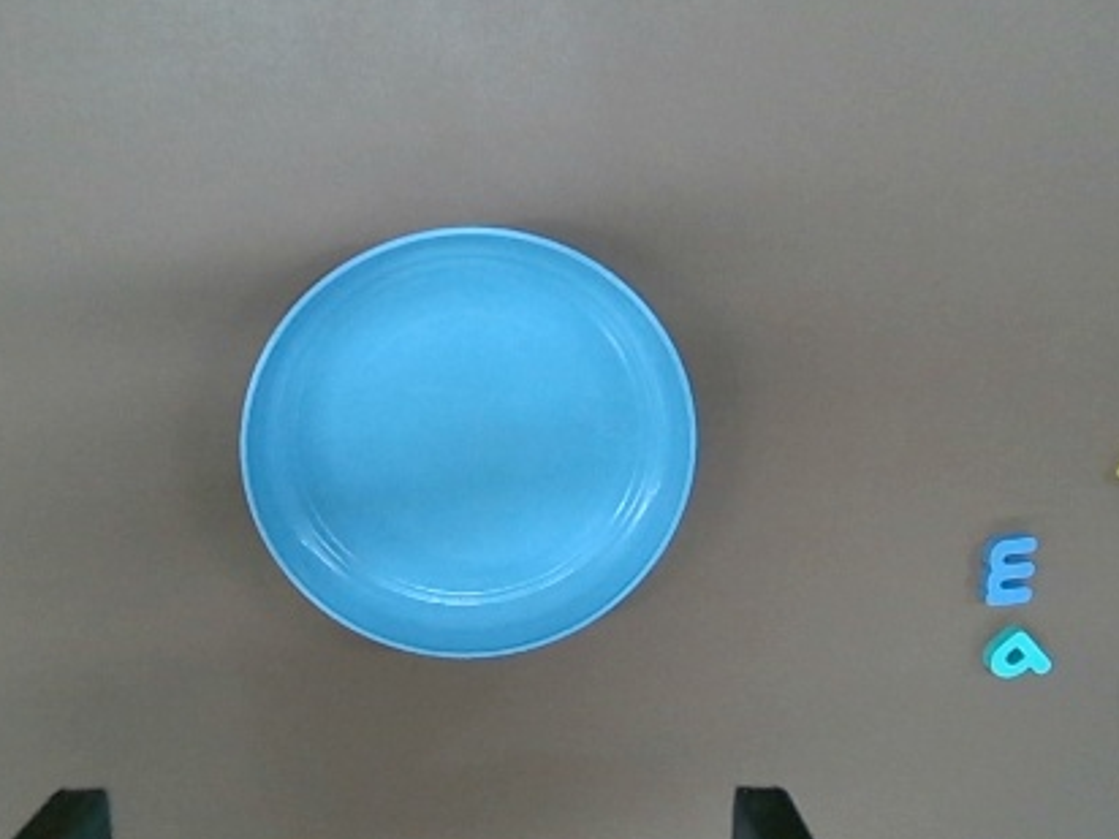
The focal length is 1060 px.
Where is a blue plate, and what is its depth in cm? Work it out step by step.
Position in the image: (468, 416)
Edge pixels: (243, 442), (693, 442)
Span in the image = 693 - 243 = 450 px
Actual span ≈ 19.6 cm
Depth = focal length · actual span / span in the image = 1060 · 19.6 / 450 = 46.2 cm
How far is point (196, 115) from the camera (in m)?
0.432
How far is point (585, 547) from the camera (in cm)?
49.0
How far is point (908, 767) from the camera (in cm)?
55.5
